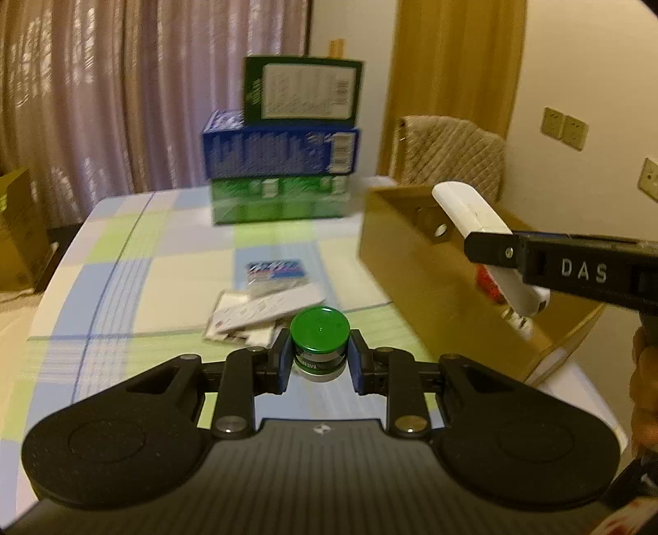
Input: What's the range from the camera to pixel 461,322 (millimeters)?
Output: 291 millimeters
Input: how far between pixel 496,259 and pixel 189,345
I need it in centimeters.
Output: 34.1 centimeters
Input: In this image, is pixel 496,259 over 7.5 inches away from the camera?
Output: Nope
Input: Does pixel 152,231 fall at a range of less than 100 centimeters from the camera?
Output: Yep
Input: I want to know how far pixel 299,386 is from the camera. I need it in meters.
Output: 0.317 meters
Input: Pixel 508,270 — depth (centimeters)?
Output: 15.8 centimeters
